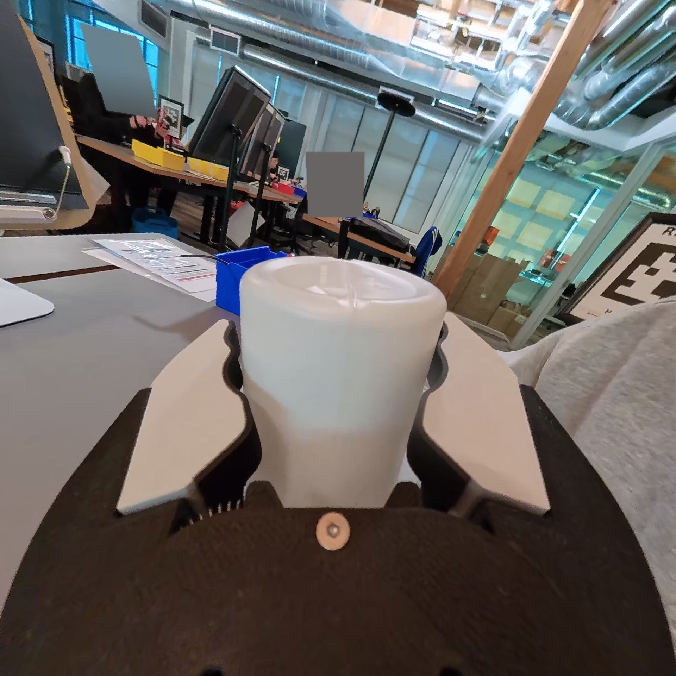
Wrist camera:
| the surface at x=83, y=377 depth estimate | 321mm |
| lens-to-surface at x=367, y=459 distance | 107mm |
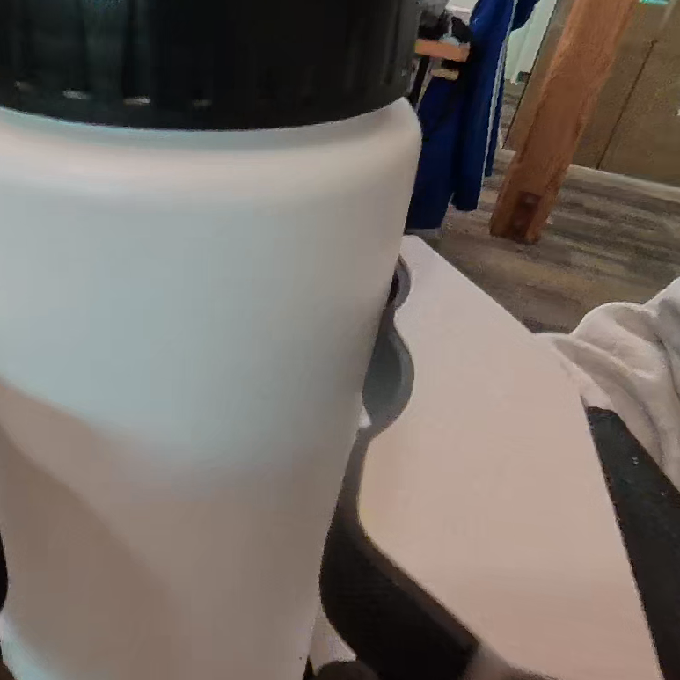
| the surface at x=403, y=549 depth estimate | 76mm |
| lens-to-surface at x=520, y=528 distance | 81mm |
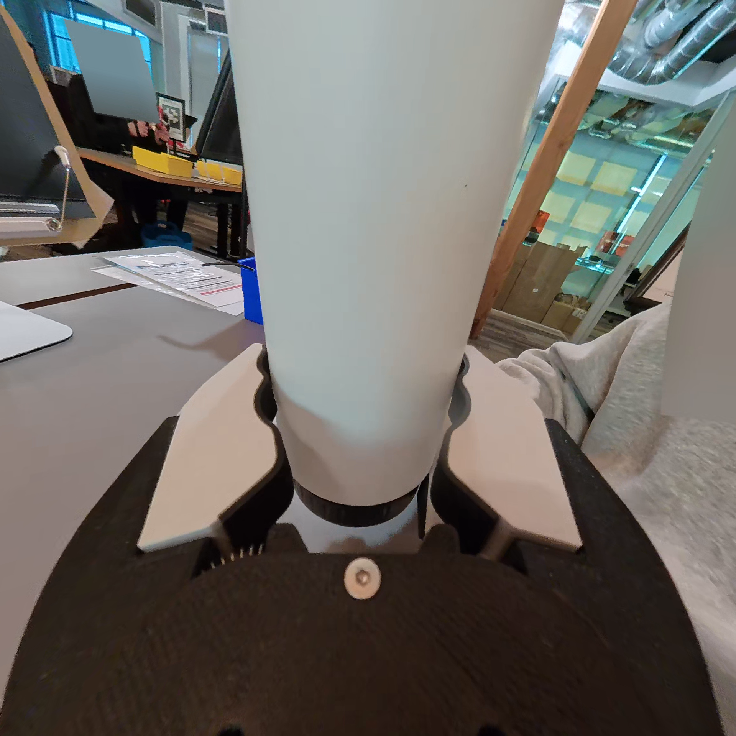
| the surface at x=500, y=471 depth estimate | 72mm |
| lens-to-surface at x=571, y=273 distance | 4370mm |
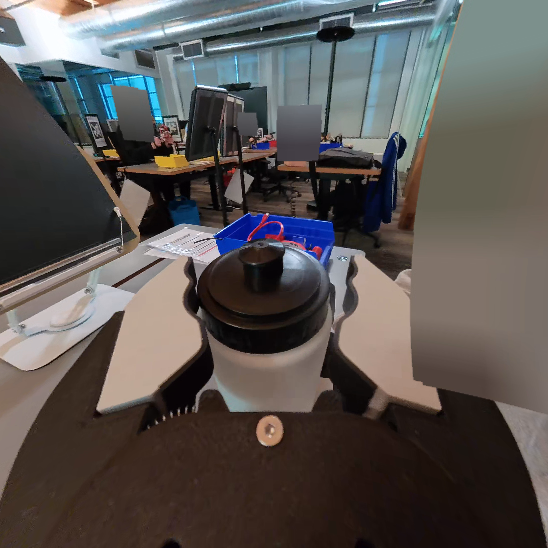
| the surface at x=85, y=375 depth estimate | 65mm |
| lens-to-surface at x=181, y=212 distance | 2735mm |
